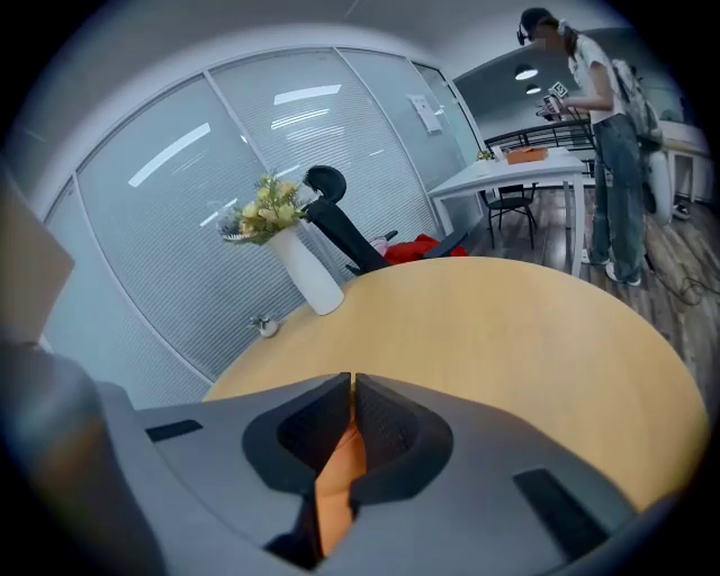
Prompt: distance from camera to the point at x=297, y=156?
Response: About 0.838 metres

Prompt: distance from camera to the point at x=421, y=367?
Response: About 0.194 metres

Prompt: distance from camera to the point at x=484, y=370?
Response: About 0.147 metres

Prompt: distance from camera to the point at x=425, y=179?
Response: About 1.348 metres

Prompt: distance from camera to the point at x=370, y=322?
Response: About 0.323 metres

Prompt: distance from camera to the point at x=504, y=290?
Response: About 0.206 metres

